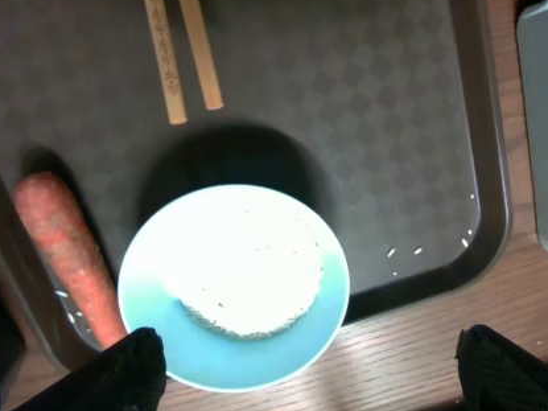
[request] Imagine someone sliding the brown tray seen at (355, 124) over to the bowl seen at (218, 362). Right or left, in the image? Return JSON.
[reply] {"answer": "left"}
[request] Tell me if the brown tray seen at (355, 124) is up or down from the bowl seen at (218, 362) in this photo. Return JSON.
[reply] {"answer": "up"}
